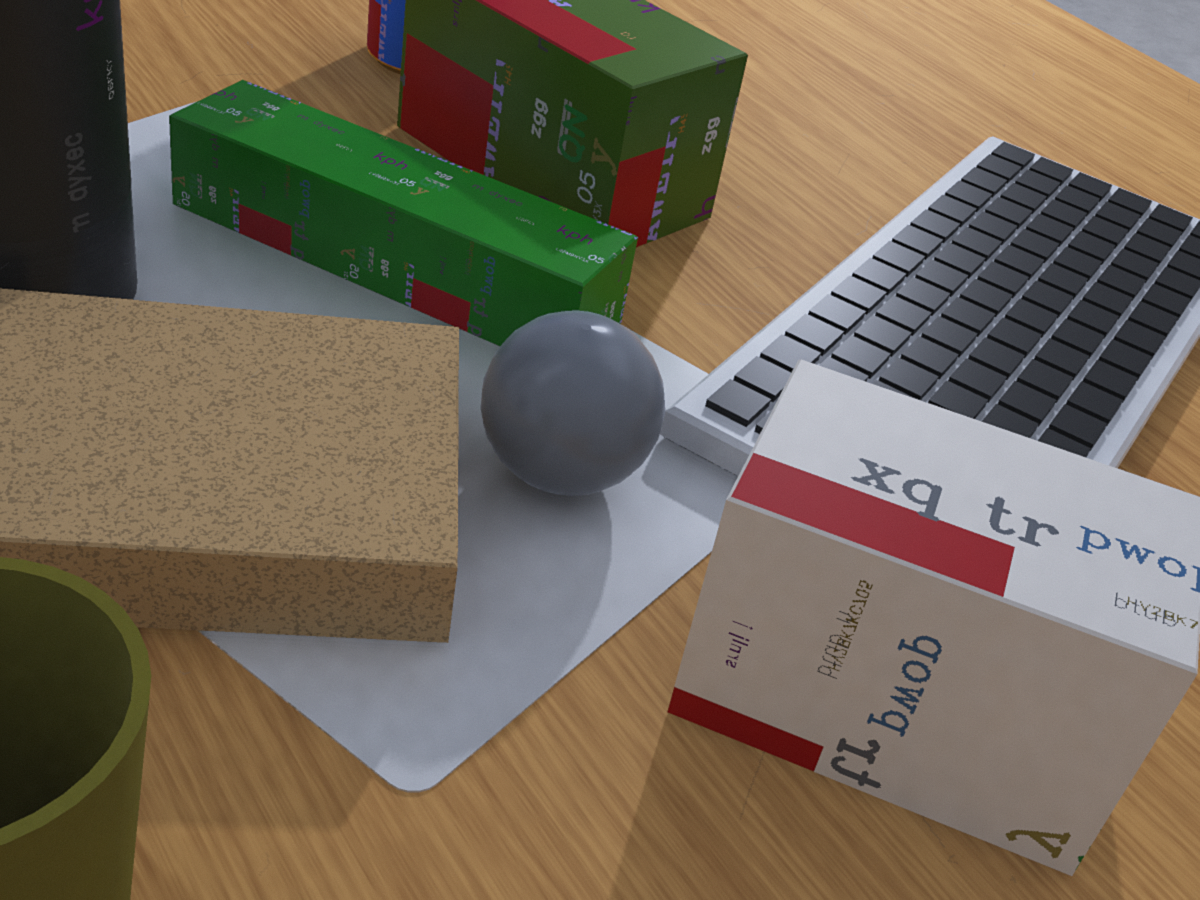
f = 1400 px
Prompt: Which lies at a shorter distance from the camera: the point at 792,558 or the ball near 573,403? Tell me briefly.
Response: The point at 792,558, it seems.

Prompt: I need to know which of the point at 278,183 and the box near 945,615 is farther from the camera. Tell me briefly.
Response: The point at 278,183.

Prompt: whether the point at 2,544 is farther from the viewer than the point at 485,69
Answer yes or no.
Response: No.

Prompt: Estimate the distance from the camera to the point at 924,473. Tell me briefly.
Response: Looks like 35.0 cm.

